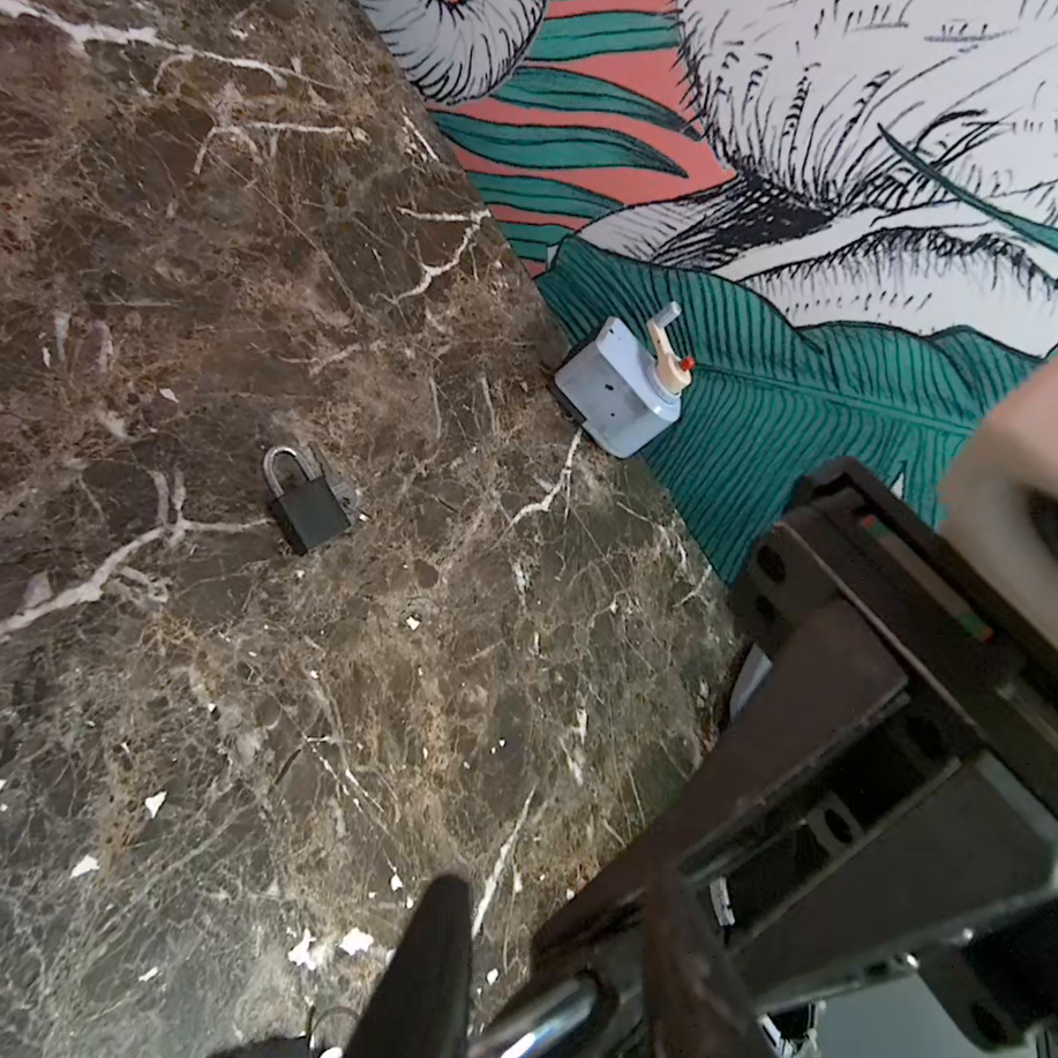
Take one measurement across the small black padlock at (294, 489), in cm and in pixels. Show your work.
Actual span ≈ 5.2 cm
Edges: (269, 450), (327, 540)
Apparent span = √((327 - 269)² + (540 - 450)²) = 107 px
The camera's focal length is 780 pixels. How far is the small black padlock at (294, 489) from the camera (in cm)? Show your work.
Depth = focal length × actual span / apparent span = 780 × 5.2 / 107 = 37.9 cm
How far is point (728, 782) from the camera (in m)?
0.13
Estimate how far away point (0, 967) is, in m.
0.23
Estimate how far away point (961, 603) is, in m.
0.14
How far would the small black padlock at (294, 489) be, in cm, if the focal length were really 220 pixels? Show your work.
Depth = focal length × actual span / apparent span = 220 × 5.2 / 107 = 10.7 cm
